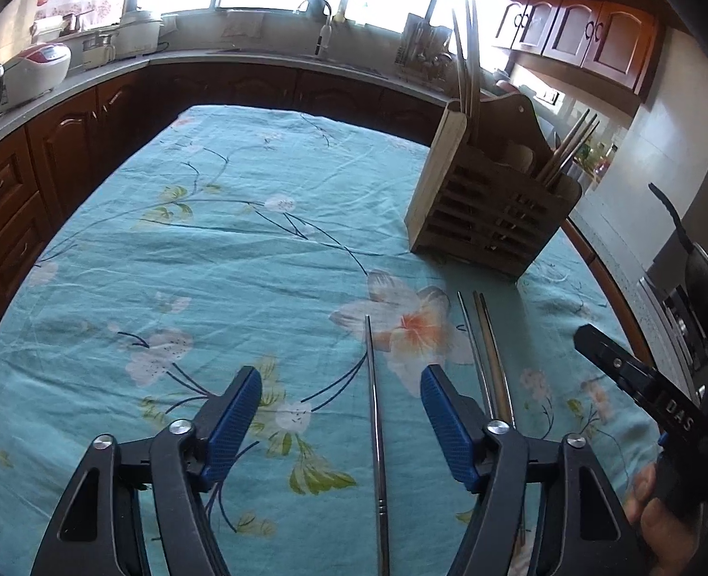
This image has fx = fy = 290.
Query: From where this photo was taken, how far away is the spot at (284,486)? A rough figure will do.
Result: ~12cm
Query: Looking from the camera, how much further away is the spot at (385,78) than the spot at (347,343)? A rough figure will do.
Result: ~80cm
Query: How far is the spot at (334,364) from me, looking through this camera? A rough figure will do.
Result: ~17cm
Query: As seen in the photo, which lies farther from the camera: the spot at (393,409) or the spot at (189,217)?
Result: The spot at (189,217)
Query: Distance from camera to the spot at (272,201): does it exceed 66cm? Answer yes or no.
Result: No
